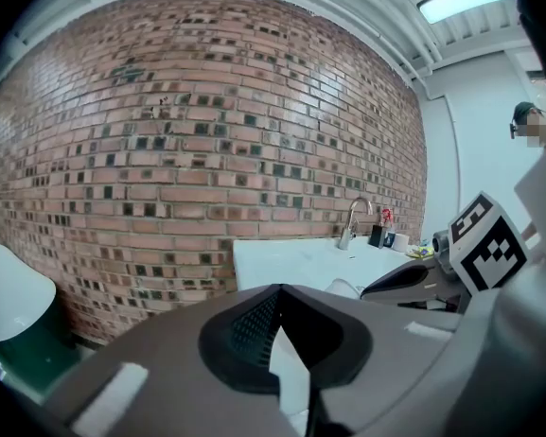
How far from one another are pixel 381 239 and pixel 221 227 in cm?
81.9

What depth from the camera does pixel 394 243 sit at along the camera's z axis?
2.238 feet

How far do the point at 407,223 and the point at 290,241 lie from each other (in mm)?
1162

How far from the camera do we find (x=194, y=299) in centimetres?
52.5

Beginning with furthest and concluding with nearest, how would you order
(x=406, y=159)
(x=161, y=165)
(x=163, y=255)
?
(x=406, y=159), (x=163, y=255), (x=161, y=165)

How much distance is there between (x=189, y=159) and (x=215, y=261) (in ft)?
1.289

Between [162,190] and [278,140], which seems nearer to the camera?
[162,190]

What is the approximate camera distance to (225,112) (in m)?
0.445

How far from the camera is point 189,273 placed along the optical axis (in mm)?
505

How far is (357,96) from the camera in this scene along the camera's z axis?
0.612m

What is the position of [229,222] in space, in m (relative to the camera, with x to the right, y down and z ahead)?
(-0.163, 0.016, 0.523)

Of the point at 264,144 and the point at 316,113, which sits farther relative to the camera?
the point at 316,113

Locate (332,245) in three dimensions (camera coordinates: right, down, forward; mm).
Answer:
(289, 133, 656)

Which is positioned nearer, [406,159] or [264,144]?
[264,144]

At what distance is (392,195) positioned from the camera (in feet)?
2.691

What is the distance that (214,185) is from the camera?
0.484 meters

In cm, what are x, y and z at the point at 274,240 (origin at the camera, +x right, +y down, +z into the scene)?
(0.8, 9.2, 58.4)

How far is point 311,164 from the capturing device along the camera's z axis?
0.588 m

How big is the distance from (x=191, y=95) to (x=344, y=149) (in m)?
0.730

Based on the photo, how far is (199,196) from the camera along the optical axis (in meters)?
0.474

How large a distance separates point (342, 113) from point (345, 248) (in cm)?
69.8

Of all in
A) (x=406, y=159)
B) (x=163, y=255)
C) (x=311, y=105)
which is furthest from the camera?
(x=406, y=159)

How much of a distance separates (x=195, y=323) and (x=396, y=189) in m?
1.257
